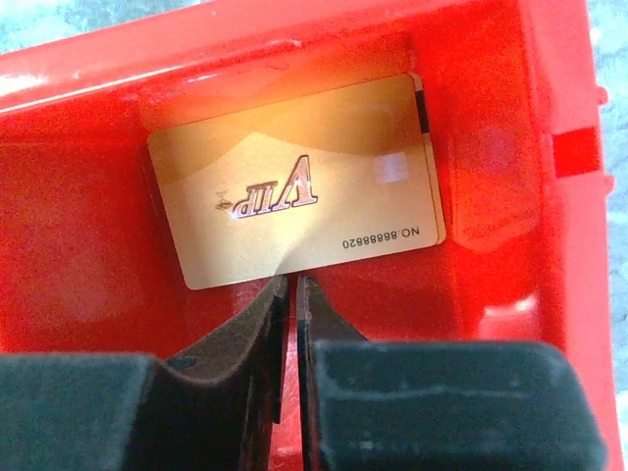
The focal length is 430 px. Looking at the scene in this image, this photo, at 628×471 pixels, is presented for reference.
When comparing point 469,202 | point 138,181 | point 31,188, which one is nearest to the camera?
point 31,188

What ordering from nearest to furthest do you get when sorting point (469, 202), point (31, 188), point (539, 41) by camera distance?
point (539, 41)
point (31, 188)
point (469, 202)

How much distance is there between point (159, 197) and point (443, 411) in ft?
0.456

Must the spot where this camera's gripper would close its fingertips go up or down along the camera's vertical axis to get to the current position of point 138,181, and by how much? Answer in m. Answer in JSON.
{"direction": "up", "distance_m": 0.036}

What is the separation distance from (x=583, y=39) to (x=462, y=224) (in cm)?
6.7

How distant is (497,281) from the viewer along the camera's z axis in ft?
0.371

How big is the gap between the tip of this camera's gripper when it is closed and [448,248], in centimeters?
5.6

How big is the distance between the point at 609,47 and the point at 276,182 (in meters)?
0.114

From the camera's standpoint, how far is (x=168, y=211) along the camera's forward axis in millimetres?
147

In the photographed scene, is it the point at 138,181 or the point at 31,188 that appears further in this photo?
the point at 138,181

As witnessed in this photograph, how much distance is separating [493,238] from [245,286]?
89mm

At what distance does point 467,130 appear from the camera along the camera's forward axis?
0.364 feet

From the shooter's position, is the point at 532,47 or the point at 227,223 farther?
the point at 227,223

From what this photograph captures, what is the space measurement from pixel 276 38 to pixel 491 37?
0.141ft

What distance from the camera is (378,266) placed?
0.155 meters

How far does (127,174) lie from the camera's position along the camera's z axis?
0.136 metres

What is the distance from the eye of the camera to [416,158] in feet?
0.456

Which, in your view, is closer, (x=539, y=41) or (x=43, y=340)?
(x=539, y=41)

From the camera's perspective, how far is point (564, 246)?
81mm

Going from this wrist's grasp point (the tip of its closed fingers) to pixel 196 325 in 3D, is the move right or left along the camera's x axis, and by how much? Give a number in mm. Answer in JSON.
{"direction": "left", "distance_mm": 38}

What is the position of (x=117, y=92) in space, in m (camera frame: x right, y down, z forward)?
(-0.038, -0.027, 0.081)

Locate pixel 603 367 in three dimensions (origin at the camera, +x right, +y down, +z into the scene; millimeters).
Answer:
(58, 26, 85)

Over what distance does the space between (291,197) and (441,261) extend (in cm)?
5.7

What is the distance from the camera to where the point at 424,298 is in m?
0.157

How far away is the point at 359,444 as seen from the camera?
0.095 feet

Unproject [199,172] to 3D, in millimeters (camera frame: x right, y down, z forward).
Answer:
(-39, -21, 144)

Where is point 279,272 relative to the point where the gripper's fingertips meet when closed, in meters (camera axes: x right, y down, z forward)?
(-0.005, -0.005, 0.004)
